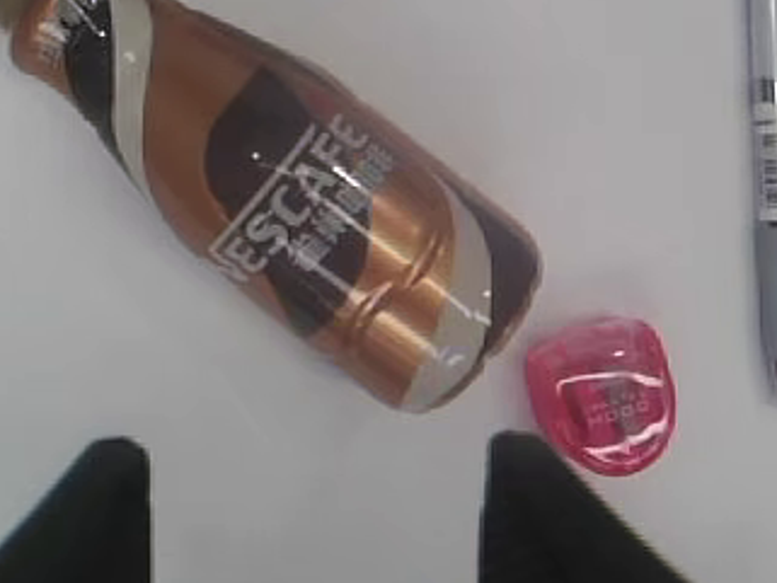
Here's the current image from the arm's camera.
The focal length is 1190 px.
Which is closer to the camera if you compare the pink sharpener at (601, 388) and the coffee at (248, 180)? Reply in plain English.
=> That's the coffee.
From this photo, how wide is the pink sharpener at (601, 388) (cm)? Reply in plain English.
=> About 3.9cm across.
